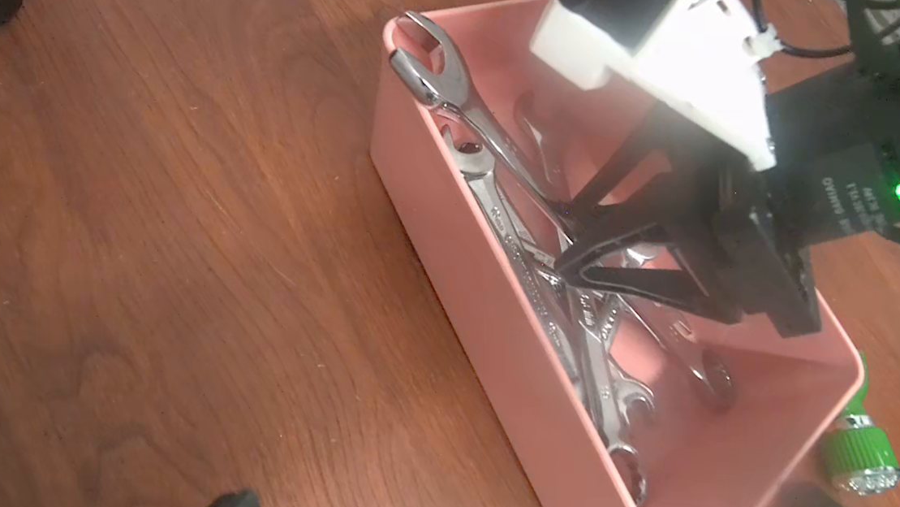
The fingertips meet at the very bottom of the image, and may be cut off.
<question>Need the left-right offset of the pink storage box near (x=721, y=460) wrt the fingertips. Roughly is fine.</question>
<answer>4 inches to the right</answer>
<question>What's the forward offset of the pink storage box from the fingertips along the tool axis? Roughly is fine.</question>
<answer>4 inches</answer>
